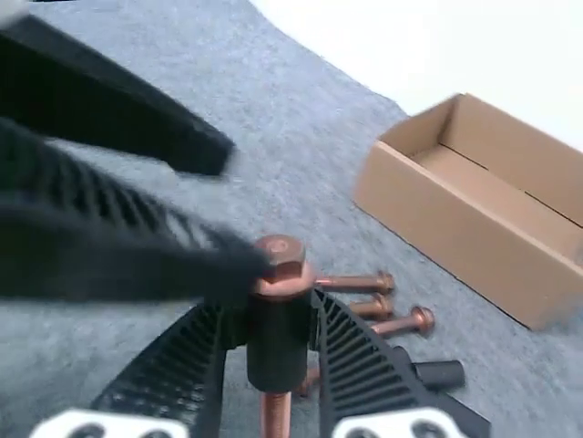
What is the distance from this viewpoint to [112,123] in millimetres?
101

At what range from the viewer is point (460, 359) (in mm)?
288

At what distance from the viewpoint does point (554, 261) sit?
0.279 m

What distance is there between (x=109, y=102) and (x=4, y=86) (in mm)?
22

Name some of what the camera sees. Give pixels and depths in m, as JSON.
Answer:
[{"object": "copper bolt", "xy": [278, 266], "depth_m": 0.106}, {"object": "black sleeve", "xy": [276, 348], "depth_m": 0.118}]

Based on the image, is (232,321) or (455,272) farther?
(455,272)

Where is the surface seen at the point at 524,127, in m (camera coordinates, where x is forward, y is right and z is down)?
(0.424, 0.230, -0.095)

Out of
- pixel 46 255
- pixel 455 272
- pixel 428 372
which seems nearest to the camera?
pixel 46 255

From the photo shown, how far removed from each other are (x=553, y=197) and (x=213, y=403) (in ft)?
1.485

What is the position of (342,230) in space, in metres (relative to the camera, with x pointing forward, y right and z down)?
(0.352, 0.037, 0.009)

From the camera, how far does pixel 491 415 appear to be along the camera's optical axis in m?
0.264

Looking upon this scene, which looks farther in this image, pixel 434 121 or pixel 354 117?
pixel 354 117

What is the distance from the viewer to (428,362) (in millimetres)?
264

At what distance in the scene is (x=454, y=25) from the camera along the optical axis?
0.461 meters

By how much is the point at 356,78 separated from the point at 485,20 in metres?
0.184

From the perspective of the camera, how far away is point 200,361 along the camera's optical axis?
9.2cm

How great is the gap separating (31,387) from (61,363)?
0.018 metres

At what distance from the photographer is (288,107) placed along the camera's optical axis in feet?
1.564
